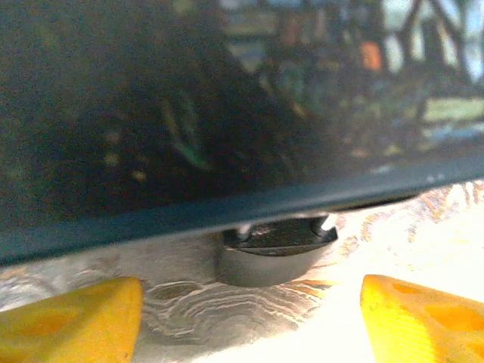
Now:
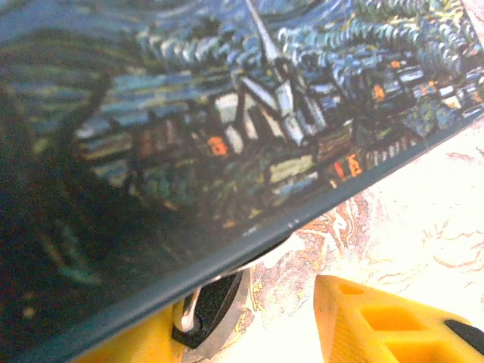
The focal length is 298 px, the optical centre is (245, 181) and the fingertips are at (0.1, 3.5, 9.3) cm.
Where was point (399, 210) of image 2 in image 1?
out of view
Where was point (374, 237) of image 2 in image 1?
out of view
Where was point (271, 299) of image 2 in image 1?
[380, 234]
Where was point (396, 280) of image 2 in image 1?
out of view
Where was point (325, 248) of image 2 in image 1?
[451, 199]
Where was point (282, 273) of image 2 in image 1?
[397, 211]
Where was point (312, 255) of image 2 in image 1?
[433, 201]
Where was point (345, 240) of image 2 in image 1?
[476, 196]
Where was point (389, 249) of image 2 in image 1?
out of view
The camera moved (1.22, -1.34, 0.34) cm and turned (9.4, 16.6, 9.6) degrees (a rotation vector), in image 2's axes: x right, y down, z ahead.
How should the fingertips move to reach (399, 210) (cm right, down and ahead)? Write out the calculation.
In image 1: out of view, so can't triangulate
Estimated depth ≈ 16.5 cm
Right of the camera = (x − centre x) × depth ÷ focal length = (399 − 245) × 16.5 ÷ 298 = 8.5 cm
Down from the camera = (y − centre y) × depth ÷ focal length = (210 − 181) × 16.5 ÷ 298 = 1.6 cm
From the fingertips = (right, down, depth) − fingertips = (8.5, 1.6, 16.5) − (0.1, 3.5, 9.3) = (8.4, -1.9, 7.2) cm
Would the fingertips close on that exact spot? no
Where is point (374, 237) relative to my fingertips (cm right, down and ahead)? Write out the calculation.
In image 1: out of view, so can't triangulate
Estimated depth ≈ 15.2 cm
Right of the camera = (x − centre x) × depth ÷ focal length = (374 − 245) × 15.2 ÷ 298 = 6.6 cm
Down from the camera = (y − centre y) × depth ÷ focal length = (237 − 181) × 15.2 ÷ 298 = 2.9 cm
From the fingertips = (right, down, depth) − fingertips = (6.6, 2.9, 15.2) − (0.1, 3.5, 9.3) = (6.5, -0.6, 5.9) cm
Would the fingertips close on that exact spot? no
